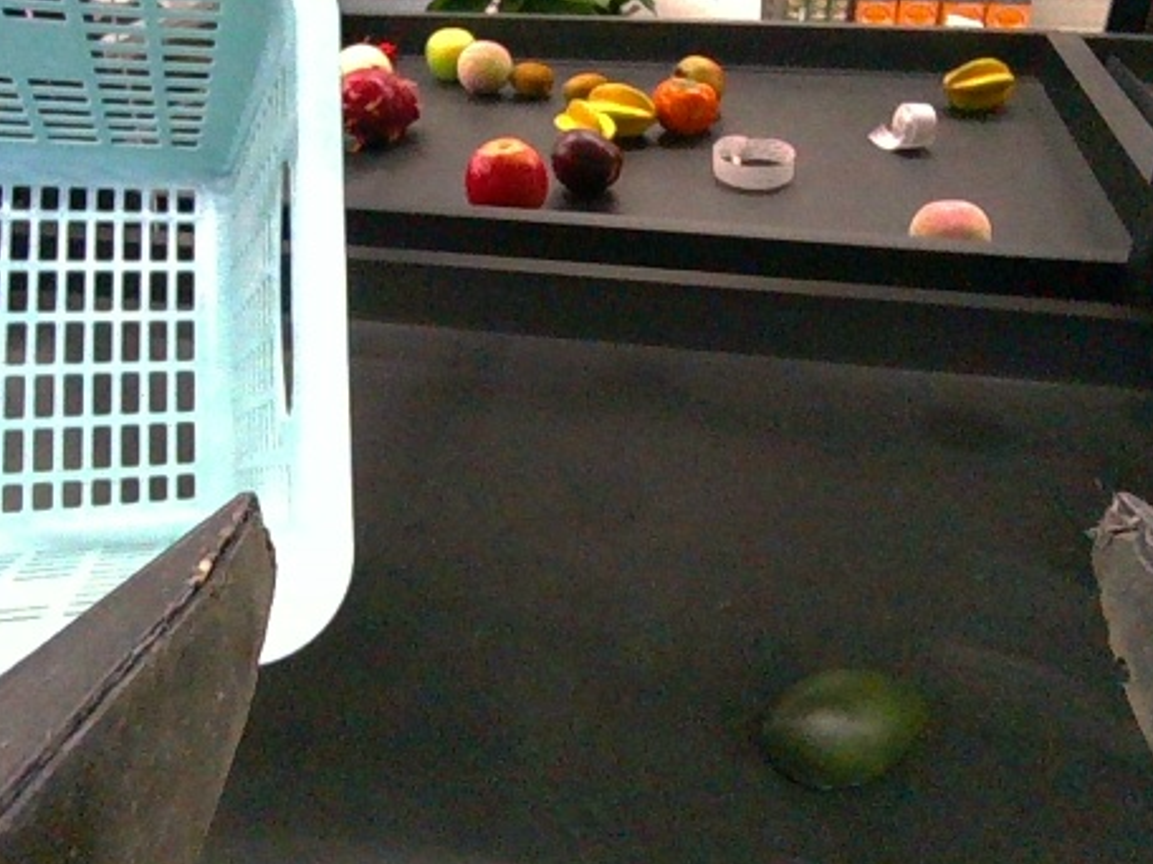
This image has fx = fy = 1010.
[request] Test: the dark green oval fruit at [845, 726] width greater than 1 inch? Reply YES or NO.
[reply] YES
[request] Could you figure out which of the star fruit at [618, 112] and the dark green oval fruit at [845, 726] is farther away?
[reply] the star fruit
